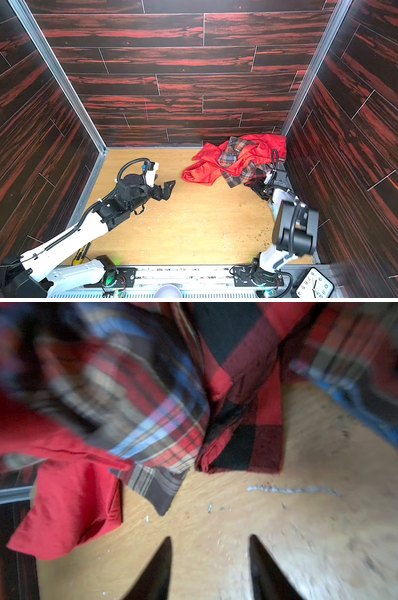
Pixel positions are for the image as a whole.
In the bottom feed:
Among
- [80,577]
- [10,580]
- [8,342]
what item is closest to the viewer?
[8,342]

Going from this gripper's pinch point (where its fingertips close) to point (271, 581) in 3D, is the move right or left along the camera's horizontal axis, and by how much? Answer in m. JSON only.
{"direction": "right", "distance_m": 0.025}

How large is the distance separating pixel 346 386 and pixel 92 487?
0.310 m

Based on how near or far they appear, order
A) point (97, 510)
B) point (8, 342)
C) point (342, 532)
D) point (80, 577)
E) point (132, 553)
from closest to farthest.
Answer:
point (8, 342) → point (342, 532) → point (132, 553) → point (97, 510) → point (80, 577)

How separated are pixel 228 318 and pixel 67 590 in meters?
0.626

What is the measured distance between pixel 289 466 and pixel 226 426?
0.054 meters

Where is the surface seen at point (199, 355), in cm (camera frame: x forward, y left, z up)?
(11.5, -0.1, 6.3)

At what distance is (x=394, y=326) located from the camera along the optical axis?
0.222ft

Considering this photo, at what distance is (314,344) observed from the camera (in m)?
0.081

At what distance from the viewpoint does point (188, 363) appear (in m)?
0.112

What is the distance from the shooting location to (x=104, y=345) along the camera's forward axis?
3.87 inches

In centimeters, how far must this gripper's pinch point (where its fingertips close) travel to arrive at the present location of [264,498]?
6.4

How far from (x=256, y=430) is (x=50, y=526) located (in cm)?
31.2

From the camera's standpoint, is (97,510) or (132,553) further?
(97,510)

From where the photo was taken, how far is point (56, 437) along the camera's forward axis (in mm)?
104

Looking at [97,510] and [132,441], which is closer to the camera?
[132,441]

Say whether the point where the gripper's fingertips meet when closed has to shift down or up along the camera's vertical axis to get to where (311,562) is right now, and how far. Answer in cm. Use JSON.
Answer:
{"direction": "down", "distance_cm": 2.4}

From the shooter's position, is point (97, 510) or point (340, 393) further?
point (97, 510)

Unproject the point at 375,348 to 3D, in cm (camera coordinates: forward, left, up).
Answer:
(7.1, -8.0, 4.4)

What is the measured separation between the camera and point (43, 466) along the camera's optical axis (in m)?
0.250

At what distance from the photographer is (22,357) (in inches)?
3.43

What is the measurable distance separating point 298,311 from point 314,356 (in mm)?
22

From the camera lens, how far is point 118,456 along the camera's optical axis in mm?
118

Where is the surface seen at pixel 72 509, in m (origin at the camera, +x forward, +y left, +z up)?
(0.253, 0.184, -0.080)

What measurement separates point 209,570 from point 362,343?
195mm

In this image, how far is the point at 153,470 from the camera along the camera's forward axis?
194 mm

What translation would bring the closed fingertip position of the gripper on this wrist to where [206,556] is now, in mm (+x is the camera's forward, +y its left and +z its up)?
(75, -5, -50)
